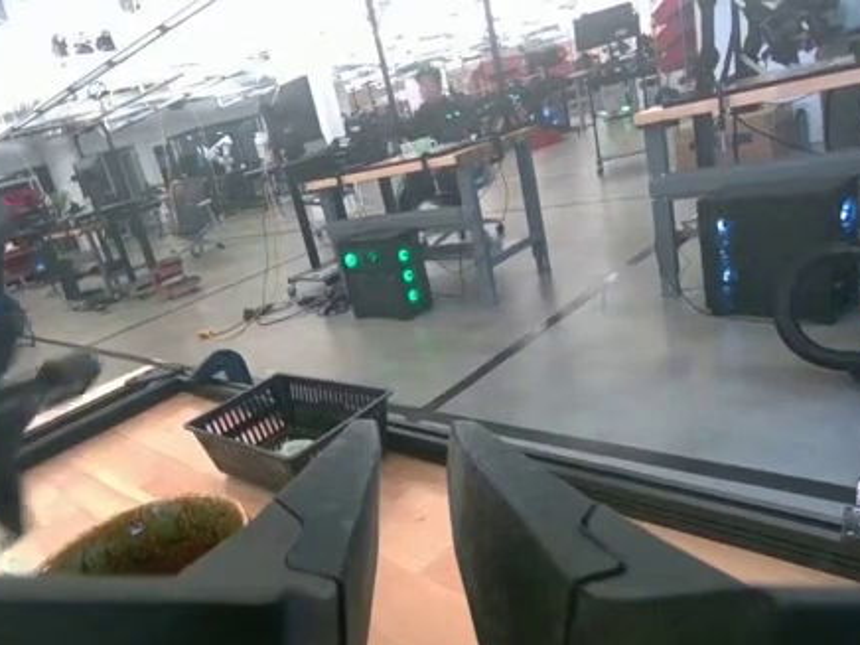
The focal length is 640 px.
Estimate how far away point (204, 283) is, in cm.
496.7
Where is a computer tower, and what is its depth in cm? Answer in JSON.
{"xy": [379, 257], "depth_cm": 383.5}
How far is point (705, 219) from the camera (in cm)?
275.2
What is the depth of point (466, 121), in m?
3.709
